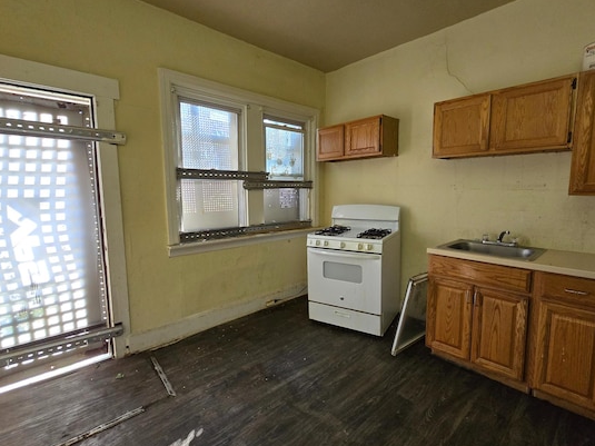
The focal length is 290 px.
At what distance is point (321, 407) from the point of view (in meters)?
1.83

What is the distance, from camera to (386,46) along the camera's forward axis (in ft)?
9.64

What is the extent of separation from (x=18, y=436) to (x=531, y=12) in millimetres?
4313

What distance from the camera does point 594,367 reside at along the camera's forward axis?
157 centimetres

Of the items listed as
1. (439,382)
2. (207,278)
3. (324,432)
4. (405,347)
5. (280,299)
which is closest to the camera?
(324,432)

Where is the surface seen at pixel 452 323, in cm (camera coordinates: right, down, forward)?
(117, 75, 216)

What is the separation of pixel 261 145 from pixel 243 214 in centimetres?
77

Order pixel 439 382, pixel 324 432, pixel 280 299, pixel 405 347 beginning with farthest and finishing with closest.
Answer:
pixel 280 299, pixel 405 347, pixel 439 382, pixel 324 432

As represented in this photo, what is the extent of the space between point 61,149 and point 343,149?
2427 mm

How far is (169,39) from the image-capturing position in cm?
250

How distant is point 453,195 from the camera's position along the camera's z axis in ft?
8.67

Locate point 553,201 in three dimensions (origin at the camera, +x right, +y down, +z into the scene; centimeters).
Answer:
(191, -16, 209)

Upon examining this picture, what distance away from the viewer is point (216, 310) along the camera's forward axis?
296cm

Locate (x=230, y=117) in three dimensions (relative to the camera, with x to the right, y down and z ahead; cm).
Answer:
(-66, -107, 298)

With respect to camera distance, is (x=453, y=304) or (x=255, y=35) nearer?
(x=453, y=304)

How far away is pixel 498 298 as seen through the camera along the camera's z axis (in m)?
1.91

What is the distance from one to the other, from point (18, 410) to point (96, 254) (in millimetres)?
1048

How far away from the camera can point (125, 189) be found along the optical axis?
7.76 ft

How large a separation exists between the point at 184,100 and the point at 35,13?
1.01 m

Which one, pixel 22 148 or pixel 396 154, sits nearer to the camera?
pixel 22 148

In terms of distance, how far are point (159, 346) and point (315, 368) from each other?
1382 millimetres

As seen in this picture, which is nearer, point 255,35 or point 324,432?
point 324,432

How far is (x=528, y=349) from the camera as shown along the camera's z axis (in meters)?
1.82
